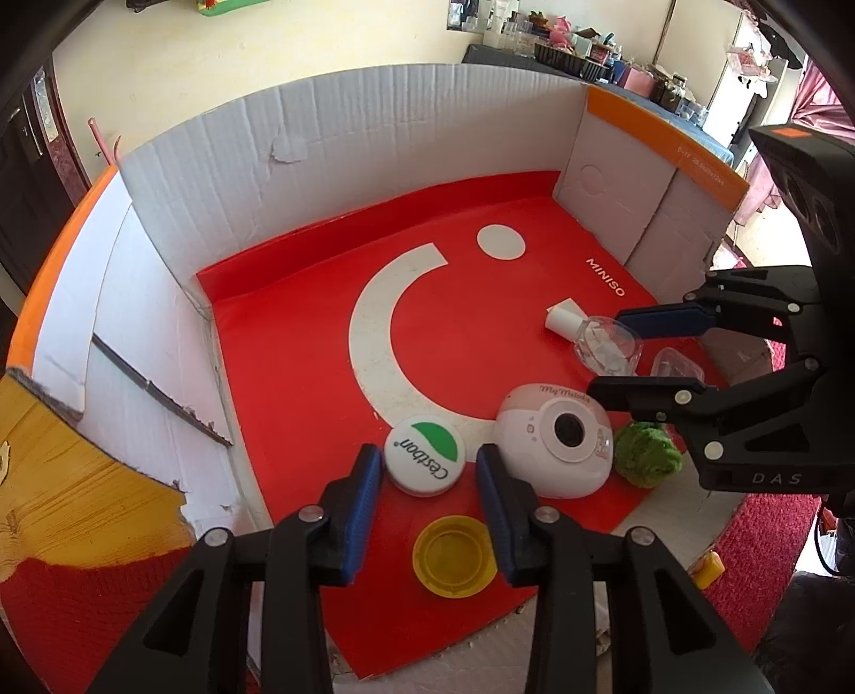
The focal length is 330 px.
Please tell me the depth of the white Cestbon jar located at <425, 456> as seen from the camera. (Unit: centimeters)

about 11.8 centimeters

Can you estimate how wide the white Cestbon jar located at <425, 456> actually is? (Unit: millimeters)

about 30 millimeters

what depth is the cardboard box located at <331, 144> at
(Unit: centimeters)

about 12.7 centimeters

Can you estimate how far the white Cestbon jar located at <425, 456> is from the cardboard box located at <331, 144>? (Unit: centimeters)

about 14.9 centimeters

